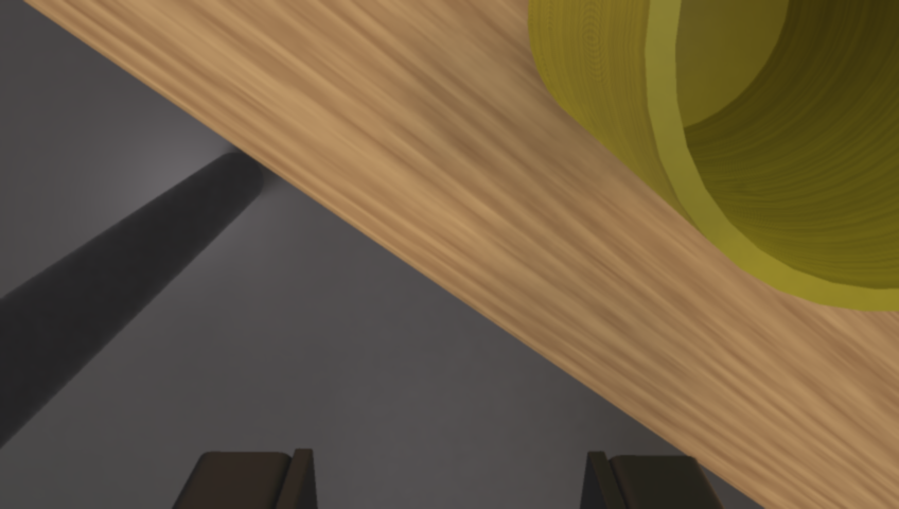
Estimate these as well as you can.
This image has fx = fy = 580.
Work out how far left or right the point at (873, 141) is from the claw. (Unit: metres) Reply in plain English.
Compared with the fingertips, the point at (873, 141) sits off to the side by 0.075 m right.
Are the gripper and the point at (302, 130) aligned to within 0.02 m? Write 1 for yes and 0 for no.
0
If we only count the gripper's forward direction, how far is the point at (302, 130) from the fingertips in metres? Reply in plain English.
Ignoring sideways offset, the point at (302, 130) is ahead of the fingertips along the approach axis by 0.101 m.
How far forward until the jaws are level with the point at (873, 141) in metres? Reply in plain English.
The forward distance from the fingertips along the gripper's pointing direction to the point at (873, 141) is 0.042 m.
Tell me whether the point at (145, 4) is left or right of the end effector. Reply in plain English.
To line up with the point at (145, 4), the gripper must shift left.
